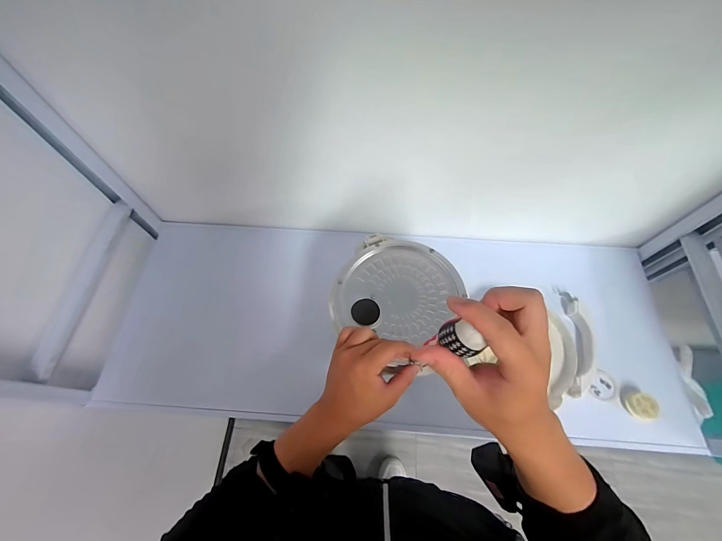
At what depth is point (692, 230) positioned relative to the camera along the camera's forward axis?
0.621 metres

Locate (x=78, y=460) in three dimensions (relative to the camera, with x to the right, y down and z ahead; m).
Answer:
(-0.541, 0.364, 0.611)

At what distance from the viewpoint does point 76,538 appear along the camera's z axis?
57.9 centimetres

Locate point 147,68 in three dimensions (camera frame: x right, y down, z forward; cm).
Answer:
(-36.8, -34.8, 54.9)

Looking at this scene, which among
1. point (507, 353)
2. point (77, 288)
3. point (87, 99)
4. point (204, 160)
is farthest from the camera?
point (204, 160)

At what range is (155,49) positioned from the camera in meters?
0.544

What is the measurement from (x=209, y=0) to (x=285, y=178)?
34.7cm

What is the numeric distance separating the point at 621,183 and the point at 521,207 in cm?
18.0

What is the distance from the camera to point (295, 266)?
700mm

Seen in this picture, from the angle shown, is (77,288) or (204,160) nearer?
(77,288)

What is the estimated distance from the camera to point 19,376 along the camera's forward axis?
0.514 meters

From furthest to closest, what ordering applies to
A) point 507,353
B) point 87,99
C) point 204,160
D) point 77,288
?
point 204,160 > point 77,288 > point 87,99 > point 507,353

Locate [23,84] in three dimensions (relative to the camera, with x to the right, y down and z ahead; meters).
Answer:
(-0.477, -0.263, 0.450)

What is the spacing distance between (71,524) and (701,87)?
1.294 meters

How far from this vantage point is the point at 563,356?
605 mm

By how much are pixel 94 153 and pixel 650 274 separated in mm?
1177

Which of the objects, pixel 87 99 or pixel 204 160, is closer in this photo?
pixel 87 99

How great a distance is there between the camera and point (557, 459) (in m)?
0.271

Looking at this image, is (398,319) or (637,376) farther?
(637,376)

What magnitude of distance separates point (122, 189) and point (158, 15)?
1.040 feet

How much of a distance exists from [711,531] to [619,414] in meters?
1.314

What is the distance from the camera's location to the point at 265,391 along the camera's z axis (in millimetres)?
668

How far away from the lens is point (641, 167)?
58.1cm
